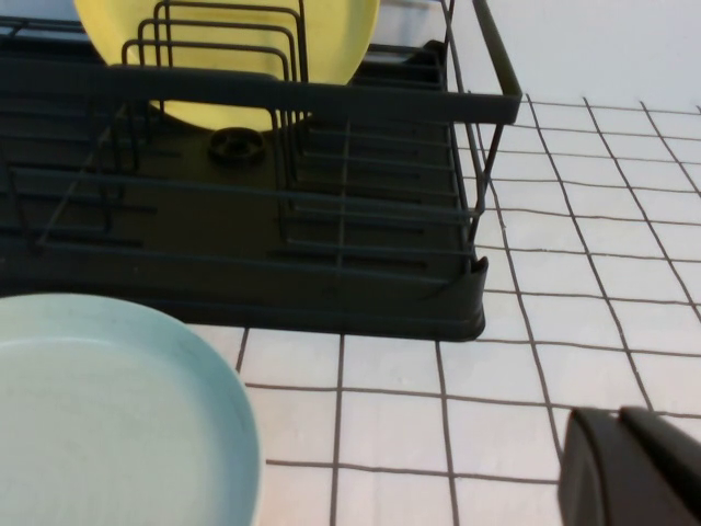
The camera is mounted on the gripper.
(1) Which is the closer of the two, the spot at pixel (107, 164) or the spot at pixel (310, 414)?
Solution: The spot at pixel (310, 414)
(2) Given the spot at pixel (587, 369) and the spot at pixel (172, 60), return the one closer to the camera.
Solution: The spot at pixel (587, 369)
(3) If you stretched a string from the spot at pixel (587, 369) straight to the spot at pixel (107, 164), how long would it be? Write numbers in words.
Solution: Twelve inches
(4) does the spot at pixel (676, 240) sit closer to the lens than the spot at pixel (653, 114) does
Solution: Yes
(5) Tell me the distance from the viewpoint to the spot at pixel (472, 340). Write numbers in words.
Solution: Thirteen inches
